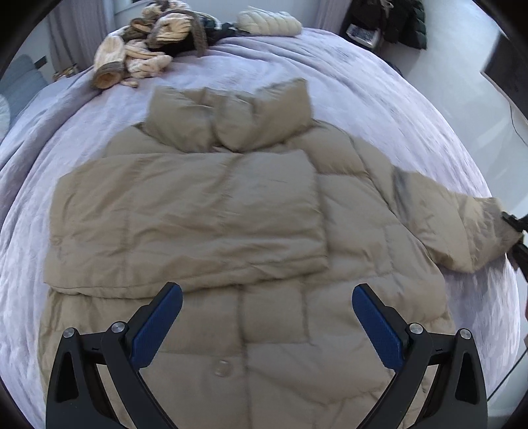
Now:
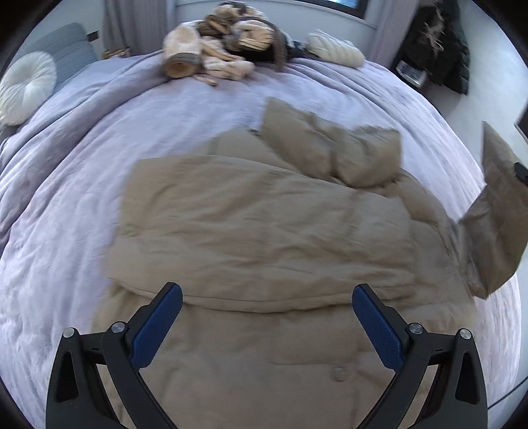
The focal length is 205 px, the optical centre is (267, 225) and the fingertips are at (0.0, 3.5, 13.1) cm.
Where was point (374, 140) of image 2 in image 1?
[266, 95]
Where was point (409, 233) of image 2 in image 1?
[312, 190]
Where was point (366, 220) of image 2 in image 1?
[245, 185]
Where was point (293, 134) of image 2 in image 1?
[166, 115]
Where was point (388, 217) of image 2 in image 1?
[277, 176]
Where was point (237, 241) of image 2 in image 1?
[108, 232]
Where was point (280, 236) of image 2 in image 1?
[139, 220]
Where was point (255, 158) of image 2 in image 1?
[132, 151]
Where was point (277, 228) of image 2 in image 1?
[136, 214]
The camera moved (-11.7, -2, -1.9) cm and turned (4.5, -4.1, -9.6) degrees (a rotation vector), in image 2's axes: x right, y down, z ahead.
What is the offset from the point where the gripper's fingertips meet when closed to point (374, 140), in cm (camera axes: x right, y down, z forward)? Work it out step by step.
In image 1: (266, 95)
Lens distortion: too large to triangulate
Estimated depth ≈ 25.7 cm
Right of the camera ≈ 16.1 cm
Down from the camera ≈ -12.8 cm
Offset = (right, down, depth) - fingertips = (16.1, -12.8, 25.7) - (0.0, 3.5, 13.1) = (16.1, -16.3, 12.6) cm
If I closed now, would that point be between the fingertips? no
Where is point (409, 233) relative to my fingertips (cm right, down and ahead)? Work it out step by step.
In image 1: (312, 190)
Lens distortion: too large to triangulate
Estimated depth ≈ 20.9 cm
Right of the camera ≈ 17.7 cm
Down from the camera ≈ 1.0 cm
Offset = (right, down, depth) - fingertips = (17.7, 1.0, 20.9) - (0.0, 3.5, 13.1) = (17.7, -2.5, 7.8) cm
If I closed now, would that point be between the fingertips? no
